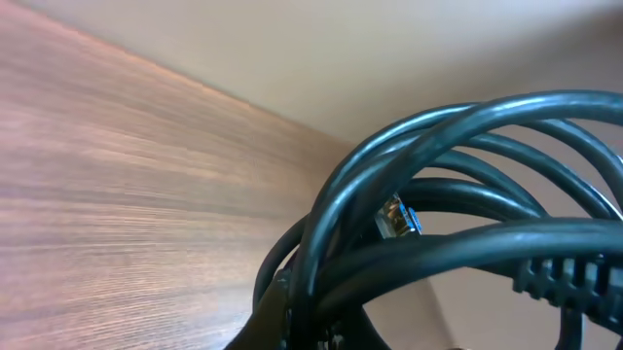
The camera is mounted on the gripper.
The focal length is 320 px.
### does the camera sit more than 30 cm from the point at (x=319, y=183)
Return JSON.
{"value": true}

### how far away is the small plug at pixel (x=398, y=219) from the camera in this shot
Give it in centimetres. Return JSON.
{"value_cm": 8.0}

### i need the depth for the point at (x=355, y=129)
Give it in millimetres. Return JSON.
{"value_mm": 804}

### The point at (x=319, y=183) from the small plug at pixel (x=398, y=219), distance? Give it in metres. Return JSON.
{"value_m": 0.579}

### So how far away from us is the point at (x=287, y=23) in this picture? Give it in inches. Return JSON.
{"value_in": 18.2}

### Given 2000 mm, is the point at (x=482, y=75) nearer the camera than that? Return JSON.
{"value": true}

